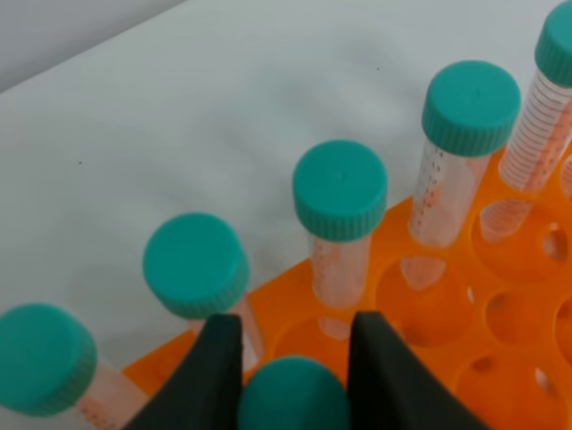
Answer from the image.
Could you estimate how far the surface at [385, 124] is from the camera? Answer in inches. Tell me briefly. 11.8 inches or so.
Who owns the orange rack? I can't tell who owns it from the photo.
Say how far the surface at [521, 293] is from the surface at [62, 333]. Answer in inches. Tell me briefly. About 5.5 inches apart.
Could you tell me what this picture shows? Dark gripper fingers are around a green cap above an orange rack, with more clear tubes with green caps standing along the rack's edge against a pale surface.
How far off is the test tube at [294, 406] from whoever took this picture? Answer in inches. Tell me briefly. 4.2 inches.
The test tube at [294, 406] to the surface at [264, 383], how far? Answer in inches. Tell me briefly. Looks like 0.3 inches.
